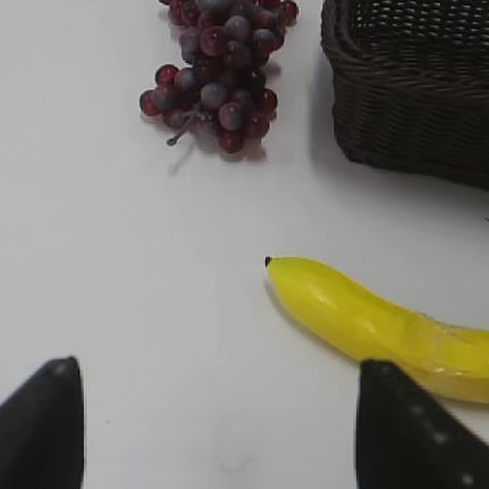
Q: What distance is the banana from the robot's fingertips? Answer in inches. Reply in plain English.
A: Something like 10.2 inches.
